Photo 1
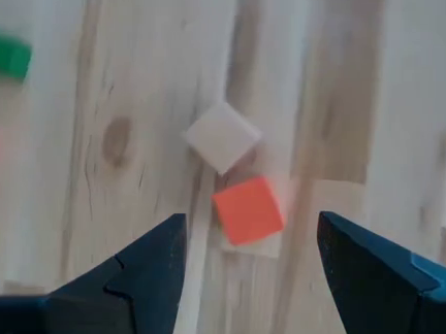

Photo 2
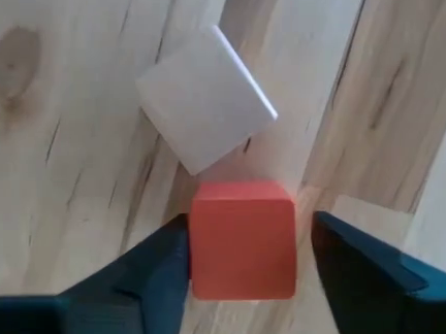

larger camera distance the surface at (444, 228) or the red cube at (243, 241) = The surface at (444, 228).
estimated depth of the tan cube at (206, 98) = 9.0 centimeters.
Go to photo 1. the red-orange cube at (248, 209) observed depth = 17.2 centimeters.
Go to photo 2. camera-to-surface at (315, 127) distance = 11.9 centimeters.
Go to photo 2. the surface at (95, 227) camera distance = 12.5 centimeters.
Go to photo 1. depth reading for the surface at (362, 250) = 7.8 centimeters.
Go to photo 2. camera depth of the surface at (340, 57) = 11.6 centimeters.
